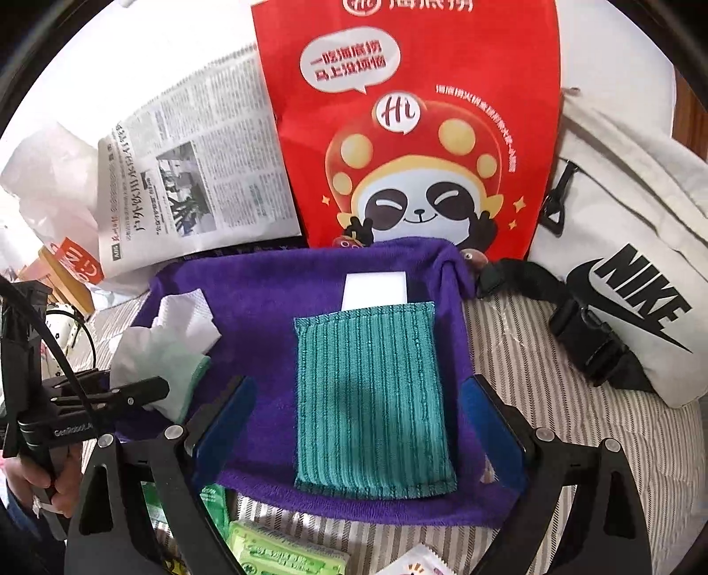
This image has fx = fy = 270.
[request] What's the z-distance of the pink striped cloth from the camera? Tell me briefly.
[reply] I don't see any pink striped cloth in this image.
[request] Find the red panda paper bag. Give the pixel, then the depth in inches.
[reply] (412, 133), 6.9 inches
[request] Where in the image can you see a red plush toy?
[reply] I can't answer that: there isn't a red plush toy in the photo.
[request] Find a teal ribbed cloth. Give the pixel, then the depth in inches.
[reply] (372, 398), 5.7 inches
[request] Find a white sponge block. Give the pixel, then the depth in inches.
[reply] (376, 288), 8.4 inches
